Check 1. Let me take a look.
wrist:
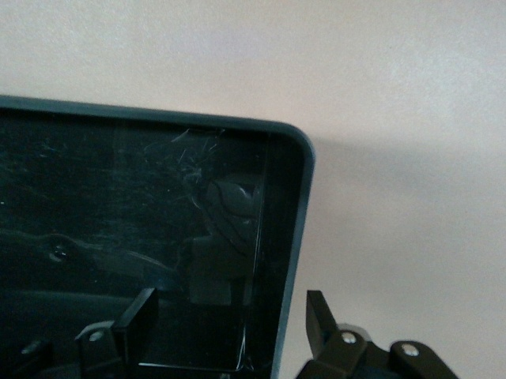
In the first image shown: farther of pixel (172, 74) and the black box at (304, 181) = pixel (172, 74)
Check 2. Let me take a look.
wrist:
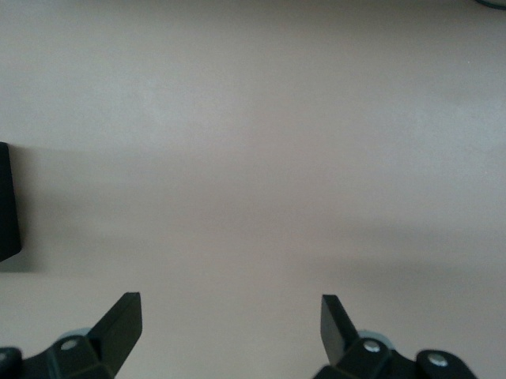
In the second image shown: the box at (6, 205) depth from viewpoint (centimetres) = 57.4
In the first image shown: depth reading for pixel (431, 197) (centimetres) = 23.1
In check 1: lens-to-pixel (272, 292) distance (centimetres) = 25.0
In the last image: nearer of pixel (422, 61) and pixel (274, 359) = pixel (422, 61)
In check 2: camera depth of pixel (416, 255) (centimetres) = 56.4
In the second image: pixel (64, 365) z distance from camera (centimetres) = 9.5
